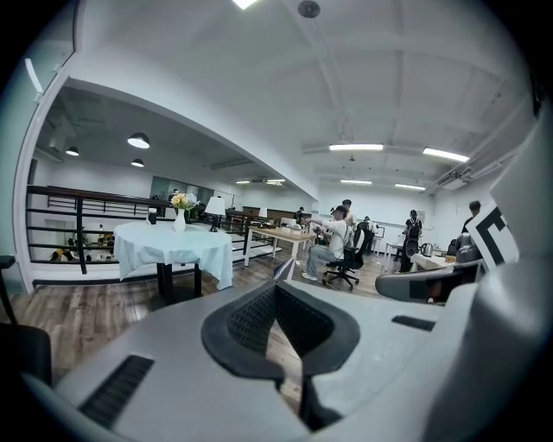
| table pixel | (172, 245) |
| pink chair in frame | No. |
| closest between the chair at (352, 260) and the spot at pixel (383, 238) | The chair at (352, 260). |
